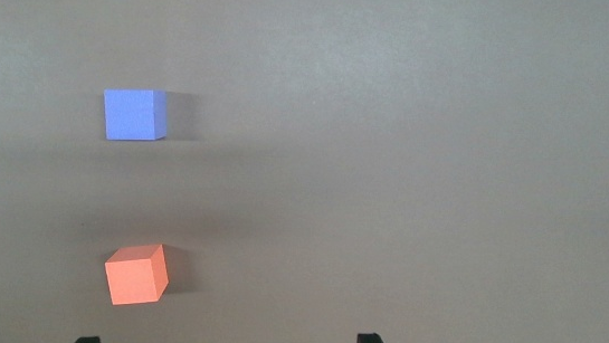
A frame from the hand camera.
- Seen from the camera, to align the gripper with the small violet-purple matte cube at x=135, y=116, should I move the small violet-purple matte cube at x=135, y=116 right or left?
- right
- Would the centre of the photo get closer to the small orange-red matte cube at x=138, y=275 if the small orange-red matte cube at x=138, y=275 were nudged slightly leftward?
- no
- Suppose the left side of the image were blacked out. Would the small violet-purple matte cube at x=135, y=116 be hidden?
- yes
